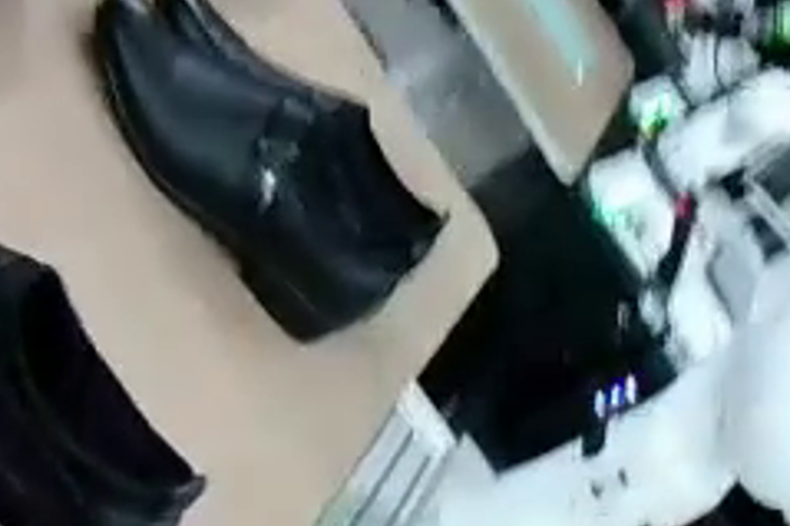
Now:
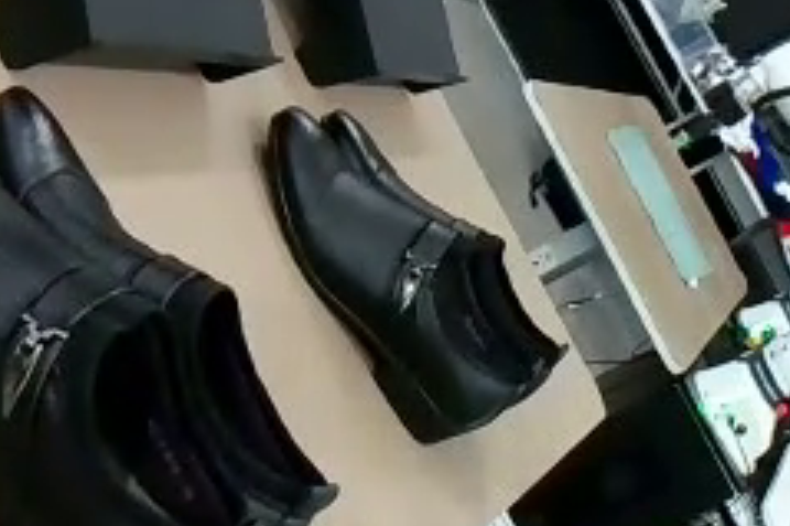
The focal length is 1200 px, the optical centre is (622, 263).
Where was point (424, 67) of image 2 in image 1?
out of view
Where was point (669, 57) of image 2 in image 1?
out of view
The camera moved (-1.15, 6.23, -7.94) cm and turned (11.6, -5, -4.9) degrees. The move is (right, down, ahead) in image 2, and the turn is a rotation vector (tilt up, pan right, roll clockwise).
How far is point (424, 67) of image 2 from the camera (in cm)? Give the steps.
In image 1: out of view, so can't triangulate
Estimated depth ≈ 108.3 cm
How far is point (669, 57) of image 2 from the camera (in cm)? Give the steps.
In image 1: out of view, so can't triangulate
Estimated depth ≈ 464.6 cm
